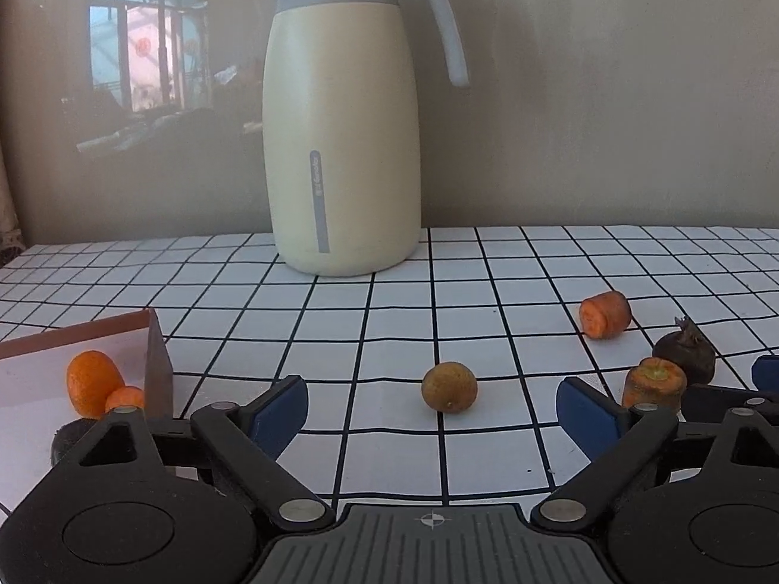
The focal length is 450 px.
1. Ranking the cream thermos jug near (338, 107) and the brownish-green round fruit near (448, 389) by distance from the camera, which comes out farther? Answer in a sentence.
The cream thermos jug is farther.
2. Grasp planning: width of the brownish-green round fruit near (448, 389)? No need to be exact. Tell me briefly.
The brownish-green round fruit near (448, 389): about 1 inch.
